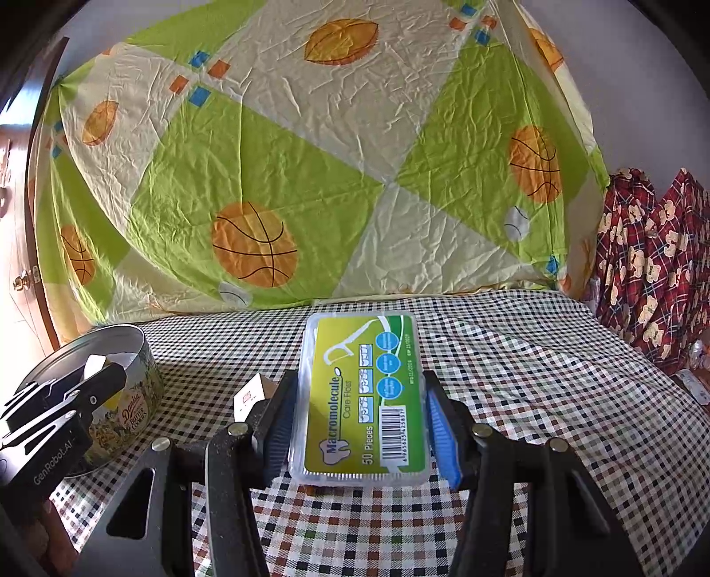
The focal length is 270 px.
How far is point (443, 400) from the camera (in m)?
0.089
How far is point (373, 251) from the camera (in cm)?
45.3
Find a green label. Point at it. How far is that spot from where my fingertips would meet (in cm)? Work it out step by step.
Where the fingertips would meet: at (360, 381), depth ≈ 12.9 cm
Green label: at (366, 417), depth ≈ 9.2 cm
Forward = object depth - fingertip depth = 9.2 - 12.9 = -3.7 cm
Right of the fingertips ≈ 0.2 cm
Down from the fingertips ≈ 0.3 cm
Total distance = sqrt(forward^2 + right^2 + down^2) = sqrt((-3.7)^2 + 0.2^2 + 0.3^2) = 3.7 cm
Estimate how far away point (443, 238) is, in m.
0.447
